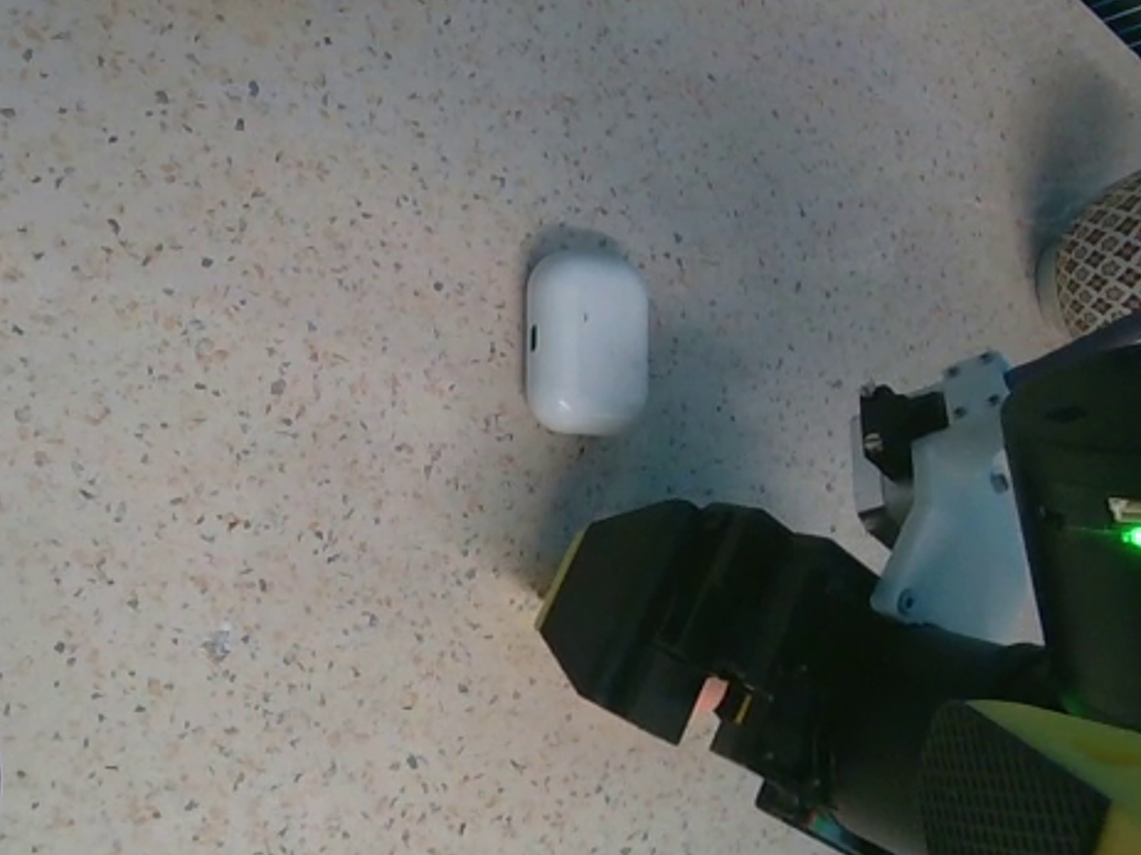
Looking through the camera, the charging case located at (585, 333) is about 30.4cm away.
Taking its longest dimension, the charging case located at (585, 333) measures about 5.9cm.
